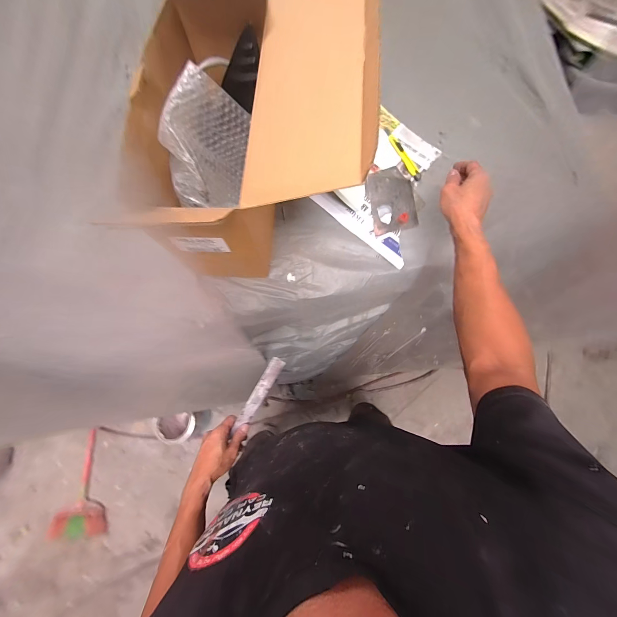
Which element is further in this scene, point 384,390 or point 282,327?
point 384,390

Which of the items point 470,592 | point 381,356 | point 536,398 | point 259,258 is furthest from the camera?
point 381,356

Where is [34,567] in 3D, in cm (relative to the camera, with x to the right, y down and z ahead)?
(-127.2, 120.4, 125.2)

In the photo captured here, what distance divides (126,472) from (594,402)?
2.406 metres

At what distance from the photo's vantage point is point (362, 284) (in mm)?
544

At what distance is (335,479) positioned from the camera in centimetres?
27.1

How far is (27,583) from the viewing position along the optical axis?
125.1 centimetres

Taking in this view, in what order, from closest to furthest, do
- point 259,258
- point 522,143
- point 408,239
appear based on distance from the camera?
point 259,258 < point 408,239 < point 522,143

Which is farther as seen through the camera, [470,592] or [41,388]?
[41,388]

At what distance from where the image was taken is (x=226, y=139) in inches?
15.26

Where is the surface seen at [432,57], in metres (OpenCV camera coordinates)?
(0.284, -0.577, 0.619)

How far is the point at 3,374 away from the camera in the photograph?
1.058m

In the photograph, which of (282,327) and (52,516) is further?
(52,516)

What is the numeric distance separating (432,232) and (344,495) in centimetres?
50.4

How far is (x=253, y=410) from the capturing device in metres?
0.564

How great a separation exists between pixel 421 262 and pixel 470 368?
9.55 inches

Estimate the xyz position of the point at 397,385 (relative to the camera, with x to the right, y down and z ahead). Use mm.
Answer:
(454, 396, 1379)

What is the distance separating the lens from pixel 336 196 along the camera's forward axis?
1.876 ft

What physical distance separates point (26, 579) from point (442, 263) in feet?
7.221

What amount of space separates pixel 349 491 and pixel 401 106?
784mm

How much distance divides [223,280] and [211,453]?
1.058 feet

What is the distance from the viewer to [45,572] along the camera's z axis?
48.70 inches

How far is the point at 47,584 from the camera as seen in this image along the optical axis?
1234 mm
